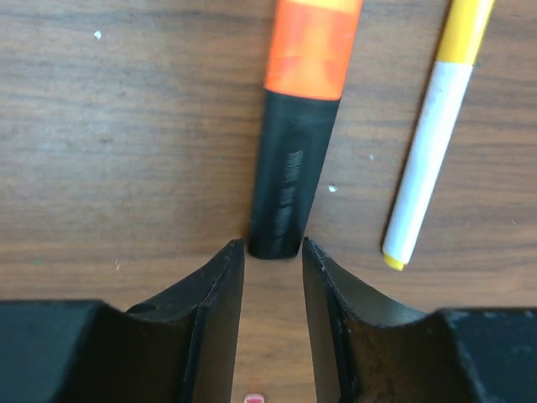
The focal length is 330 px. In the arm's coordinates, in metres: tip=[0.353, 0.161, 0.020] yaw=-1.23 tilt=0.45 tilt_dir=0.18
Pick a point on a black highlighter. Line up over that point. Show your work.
Black highlighter: at (287, 193)
Where the gripper would land: (272, 246)
Error right in the image ≈ 0.005 m
Error up in the image ≈ 0.029 m
Image right, in the arm's axes = (cos(yaw), sin(yaw)) = (cos(-1.23), sin(-1.23)) = (0.334, -0.942)
Image up, in the arm's axes = (-sin(yaw), cos(yaw)) = (0.942, 0.334)
Move = error right × image right + error up × image up = 0.005 × (0.334, -0.942) + 0.029 × (0.942, 0.334) = (0.029, 0.005) m
Goal = tip + move = (0.353, 0.161) + (0.029, 0.005) = (0.382, 0.166) m
Distance to move = √(0.029² + 0.005²) = 0.029 m
Already lined up (within 0.02 m)? 0.029 ≥ 0.02, so no
